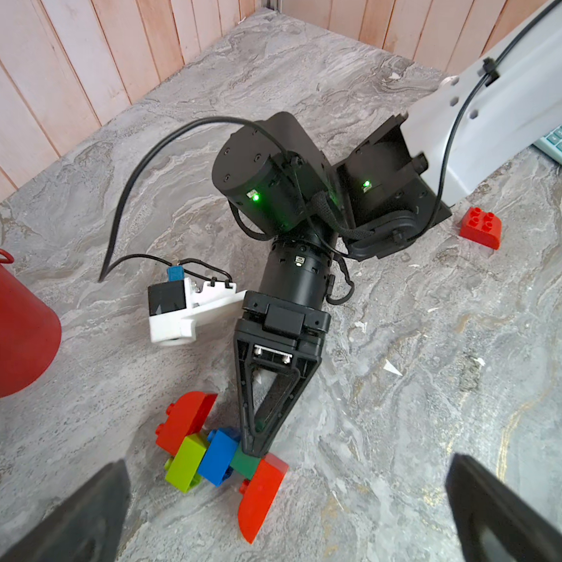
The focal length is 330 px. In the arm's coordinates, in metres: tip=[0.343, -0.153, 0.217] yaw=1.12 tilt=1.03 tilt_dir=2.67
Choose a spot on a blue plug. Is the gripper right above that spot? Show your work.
Blue plug: pixel (175, 274)
Going straight down, the gripper lands at: (281, 495)
Offset right in the image ≈ -0.092 m
Offset up in the image ≈ 0.150 m
Image right, in the arm's axes = (cos(yaw), sin(yaw)) = (cos(1.12), sin(1.12)) = (0.436, 0.900)
Image up, in the arm's axes = (-sin(yaw), cos(yaw)) = (-0.900, 0.436)
Move = offset right × image right + offset up × image up = -0.092 × (0.436, 0.900) + 0.150 × (-0.900, 0.436) = (-0.175, -0.017) m
New position = tip + move = (0.343, -0.153) + (-0.175, -0.017) = (0.168, -0.170) m
Length of the move = √((-0.175)² + (-0.017)²) = 0.176 m
Lined up (within 0.02 m)? 0.176 ≥ 0.02, so no
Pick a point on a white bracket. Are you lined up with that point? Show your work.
White bracket: pixel (177, 321)
Going straight down, the gripper lands at: (281, 495)
Offset right in the image ≈ -0.082 m
Offset up in the image ≈ 0.108 m
Image right, in the arm's axes = (cos(yaw), sin(yaw)) = (cos(1.12), sin(1.12)) = (0.436, 0.900)
Image up, in the arm's axes = (-sin(yaw), cos(yaw)) = (-0.900, 0.436)
Move = offset right × image right + offset up × image up = -0.082 × (0.436, 0.900) + 0.108 × (-0.900, 0.436) = (-0.133, -0.027) m
New position = tip + move = (0.343, -0.153) + (-0.133, -0.027) = (0.210, -0.180) m
Length of the move = √((-0.133)² + (-0.027)²) = 0.136 m
Lined up (within 0.02 m)? 0.136 ≥ 0.02, so no
